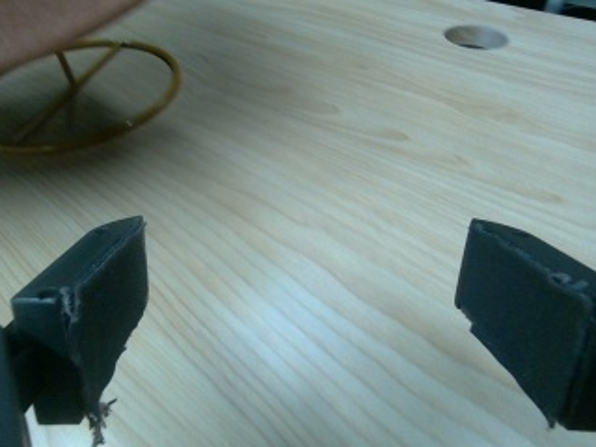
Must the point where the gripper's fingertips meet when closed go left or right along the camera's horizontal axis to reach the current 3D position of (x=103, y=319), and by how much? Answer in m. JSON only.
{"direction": "left", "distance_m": 0.035}

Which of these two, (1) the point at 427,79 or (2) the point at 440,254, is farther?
(1) the point at 427,79

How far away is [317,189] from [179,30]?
0.250 meters

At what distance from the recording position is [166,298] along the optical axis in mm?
168

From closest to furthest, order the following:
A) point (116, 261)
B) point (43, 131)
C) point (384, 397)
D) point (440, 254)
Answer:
point (116, 261)
point (384, 397)
point (440, 254)
point (43, 131)

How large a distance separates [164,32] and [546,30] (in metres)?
0.332

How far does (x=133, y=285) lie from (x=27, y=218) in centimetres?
15.4

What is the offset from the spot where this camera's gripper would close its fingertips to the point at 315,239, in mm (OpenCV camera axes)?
(9, 1, 81)

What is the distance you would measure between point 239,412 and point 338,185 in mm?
126

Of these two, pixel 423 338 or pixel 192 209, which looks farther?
pixel 192 209

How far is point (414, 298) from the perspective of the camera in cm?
17.3

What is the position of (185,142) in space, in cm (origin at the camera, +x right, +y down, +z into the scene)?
(-7.0, -5.0, 24.5)

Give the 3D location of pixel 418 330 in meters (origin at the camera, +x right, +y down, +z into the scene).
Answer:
(0.046, 0.042, 0.163)

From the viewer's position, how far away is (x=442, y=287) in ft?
0.581

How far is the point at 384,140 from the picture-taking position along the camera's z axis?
250mm

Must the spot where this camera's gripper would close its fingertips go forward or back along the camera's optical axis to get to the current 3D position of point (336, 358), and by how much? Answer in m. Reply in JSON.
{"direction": "forward", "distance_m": 0.041}

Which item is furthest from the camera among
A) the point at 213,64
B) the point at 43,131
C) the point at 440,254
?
the point at 213,64

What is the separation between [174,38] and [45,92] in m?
0.124

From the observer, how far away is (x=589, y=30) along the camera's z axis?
356mm

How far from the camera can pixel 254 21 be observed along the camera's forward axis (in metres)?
0.379

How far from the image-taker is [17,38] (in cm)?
15.1

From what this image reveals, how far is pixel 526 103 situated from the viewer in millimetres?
280

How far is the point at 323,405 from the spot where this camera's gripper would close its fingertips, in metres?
0.064

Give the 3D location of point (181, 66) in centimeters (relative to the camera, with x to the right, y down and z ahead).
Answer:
(-9.3, -12.6, 31.6)

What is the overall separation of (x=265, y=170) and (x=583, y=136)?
0.624 ft

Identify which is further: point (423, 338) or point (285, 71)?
point (285, 71)

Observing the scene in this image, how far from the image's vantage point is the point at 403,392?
0.479ft
